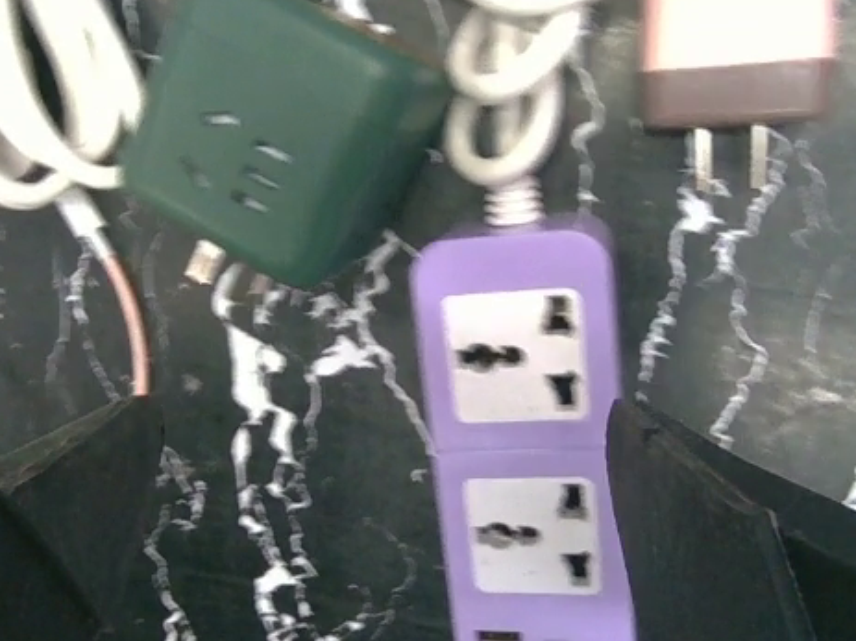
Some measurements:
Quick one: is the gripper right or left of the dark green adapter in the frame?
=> Right.
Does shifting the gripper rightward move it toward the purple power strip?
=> Yes.
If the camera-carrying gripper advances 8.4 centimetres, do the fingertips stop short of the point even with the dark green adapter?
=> No.
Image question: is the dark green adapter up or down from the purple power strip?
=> Up.
